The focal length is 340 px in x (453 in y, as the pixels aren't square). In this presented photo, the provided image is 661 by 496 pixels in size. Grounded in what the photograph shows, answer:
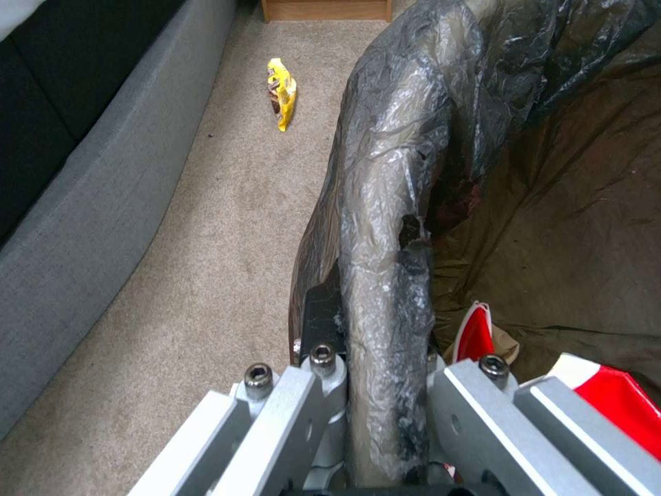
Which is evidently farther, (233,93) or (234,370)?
(233,93)

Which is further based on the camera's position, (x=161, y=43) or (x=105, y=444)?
(x=161, y=43)

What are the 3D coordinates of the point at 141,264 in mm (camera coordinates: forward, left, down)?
(637, 356, 18)

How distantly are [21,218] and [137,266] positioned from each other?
7.80 inches

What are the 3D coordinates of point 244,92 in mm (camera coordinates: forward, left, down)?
(884, 224, -312)

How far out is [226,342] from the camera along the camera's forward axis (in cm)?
55.2

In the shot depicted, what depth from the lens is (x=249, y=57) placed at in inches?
38.13

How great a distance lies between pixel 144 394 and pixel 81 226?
0.22 m

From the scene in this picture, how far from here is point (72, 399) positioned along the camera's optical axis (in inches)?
20.55

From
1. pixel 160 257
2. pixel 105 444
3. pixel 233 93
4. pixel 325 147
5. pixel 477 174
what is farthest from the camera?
pixel 233 93

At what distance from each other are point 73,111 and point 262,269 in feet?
1.12

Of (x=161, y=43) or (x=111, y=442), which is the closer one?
(x=111, y=442)

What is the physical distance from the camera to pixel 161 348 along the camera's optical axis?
553mm

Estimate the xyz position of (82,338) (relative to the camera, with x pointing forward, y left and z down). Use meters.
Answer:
(0.563, 0.416, 0.110)

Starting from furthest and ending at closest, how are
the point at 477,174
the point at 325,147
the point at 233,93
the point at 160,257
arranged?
the point at 233,93, the point at 325,147, the point at 160,257, the point at 477,174

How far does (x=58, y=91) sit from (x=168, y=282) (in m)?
0.27

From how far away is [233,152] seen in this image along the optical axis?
0.78 meters

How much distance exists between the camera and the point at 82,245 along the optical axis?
52.4cm

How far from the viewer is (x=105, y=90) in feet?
1.84

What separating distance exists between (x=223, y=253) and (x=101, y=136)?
241 millimetres

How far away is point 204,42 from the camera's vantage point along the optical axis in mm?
843

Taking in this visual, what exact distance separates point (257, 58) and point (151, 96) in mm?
412

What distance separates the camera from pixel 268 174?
732 millimetres
